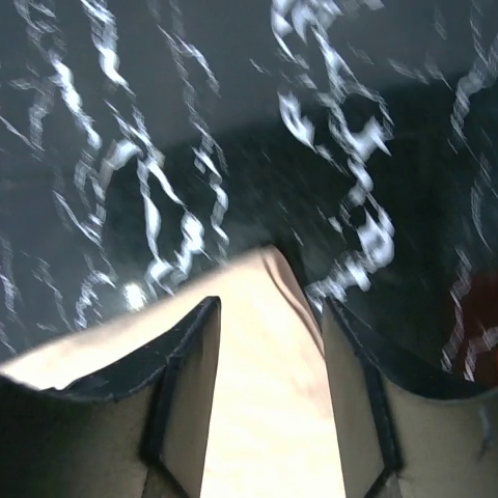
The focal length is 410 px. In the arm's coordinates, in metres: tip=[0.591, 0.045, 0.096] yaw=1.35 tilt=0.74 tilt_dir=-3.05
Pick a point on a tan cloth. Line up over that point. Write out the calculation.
Tan cloth: pixel (272, 436)
Going straight down, the gripper lands at: (311, 263)
Error right in the picture ≈ -0.025 m
Error up in the picture ≈ -0.115 m
Picture right, in the arm's axes = (cos(yaw), sin(yaw)) = (cos(1.35), sin(1.35)) = (0.219, 0.976)
Picture up, in the arm's axes = (-sin(yaw), cos(yaw)) = (-0.976, 0.219)
Move = error right × picture right + error up × picture up = -0.025 × (0.219, 0.976) + (-0.115) × (-0.976, 0.219) = (0.107, -0.050) m
Target = tip + move = (0.591, 0.045) + (0.107, -0.050) = (0.698, -0.005) m
Distance to move = √(0.107² + (-0.050)²) = 0.118 m
Already lined up (within 0.02 m)? 0.118 ≥ 0.02, so no
